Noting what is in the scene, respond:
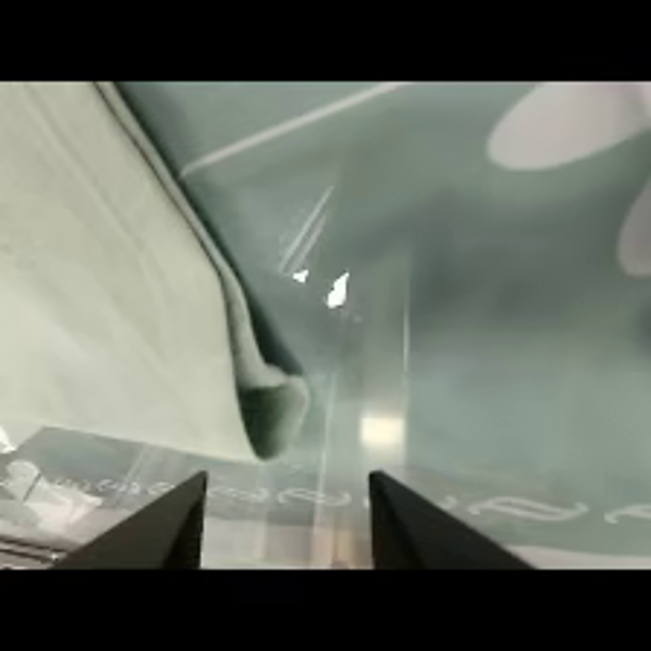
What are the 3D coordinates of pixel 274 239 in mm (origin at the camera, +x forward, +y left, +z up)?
(180, 2, 33)

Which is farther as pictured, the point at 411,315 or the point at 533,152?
the point at 411,315

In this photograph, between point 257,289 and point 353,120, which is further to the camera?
point 257,289

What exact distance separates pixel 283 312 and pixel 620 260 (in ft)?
0.318

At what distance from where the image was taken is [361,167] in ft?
0.487

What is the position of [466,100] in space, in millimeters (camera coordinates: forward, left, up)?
(126, -35, 50)

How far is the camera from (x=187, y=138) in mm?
160

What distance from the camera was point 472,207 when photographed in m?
0.147

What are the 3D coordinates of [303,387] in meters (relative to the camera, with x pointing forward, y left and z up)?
(0.246, -0.008, -0.010)

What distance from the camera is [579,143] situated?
0.126 m

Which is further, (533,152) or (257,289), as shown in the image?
(257,289)

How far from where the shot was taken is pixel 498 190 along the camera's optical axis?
0.463 ft

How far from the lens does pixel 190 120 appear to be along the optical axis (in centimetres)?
15.5

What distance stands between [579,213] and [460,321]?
0.049 meters

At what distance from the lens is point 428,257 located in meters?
0.165

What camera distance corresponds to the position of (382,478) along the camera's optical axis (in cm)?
18.8

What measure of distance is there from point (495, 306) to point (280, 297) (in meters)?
0.063

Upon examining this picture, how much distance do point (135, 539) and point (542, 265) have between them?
11.1 cm

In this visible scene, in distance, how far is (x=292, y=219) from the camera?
0.560ft

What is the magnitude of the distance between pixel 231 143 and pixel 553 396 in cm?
12.0

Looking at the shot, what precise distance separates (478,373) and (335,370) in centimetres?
4.9
